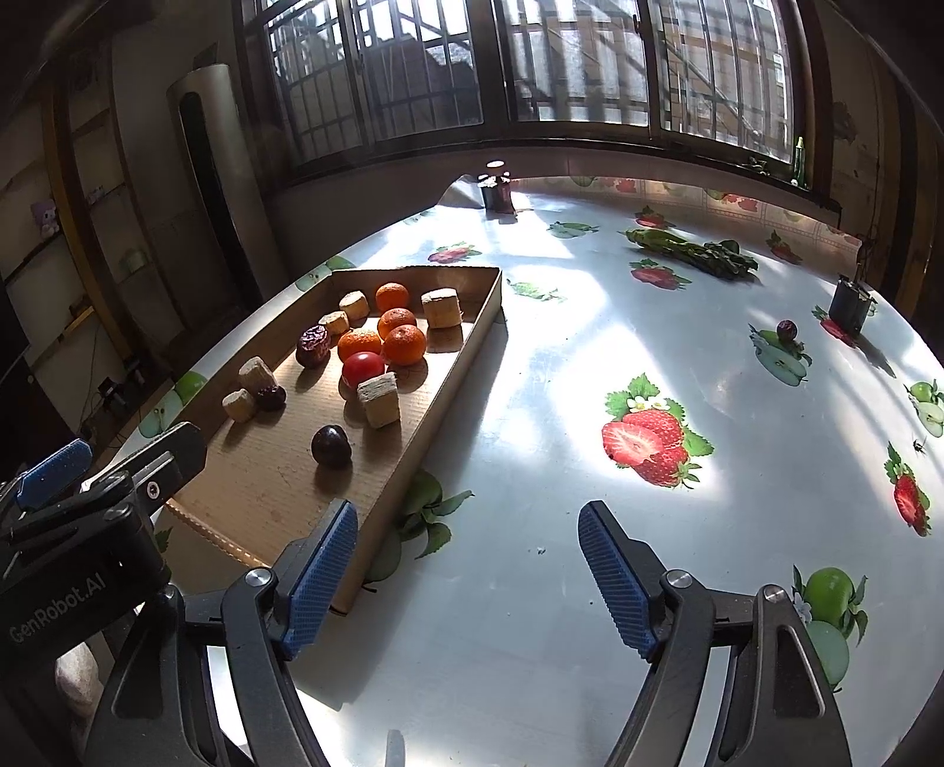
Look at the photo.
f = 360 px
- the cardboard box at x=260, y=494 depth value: 20.5 cm
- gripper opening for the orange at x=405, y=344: 3.3 cm
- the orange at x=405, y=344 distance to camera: 26.4 cm
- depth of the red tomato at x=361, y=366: 24.7 cm
